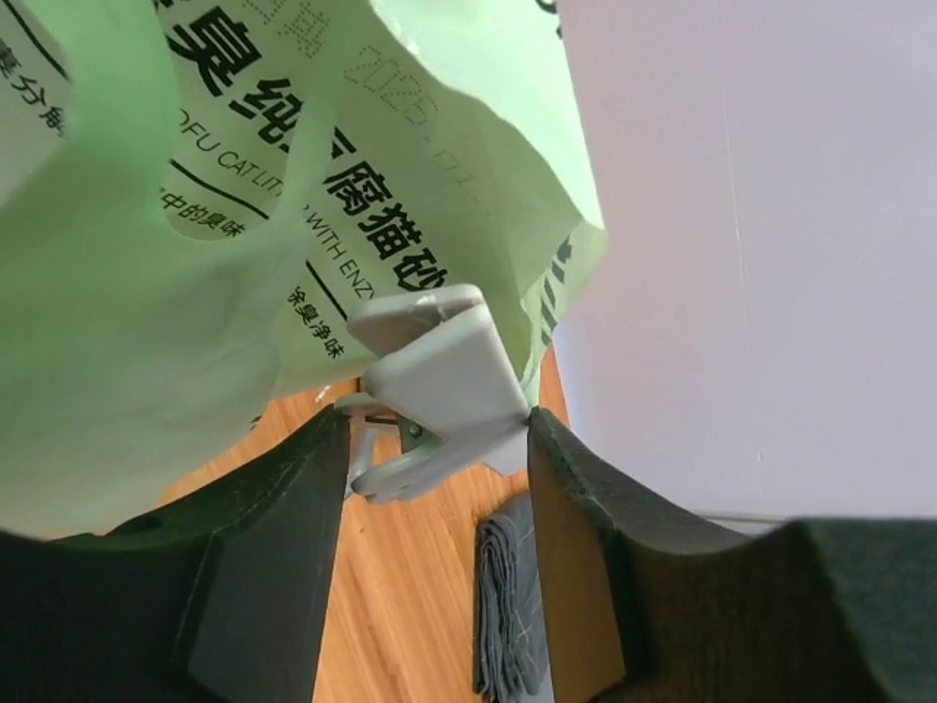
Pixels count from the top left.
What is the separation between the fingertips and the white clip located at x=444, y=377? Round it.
4 cm
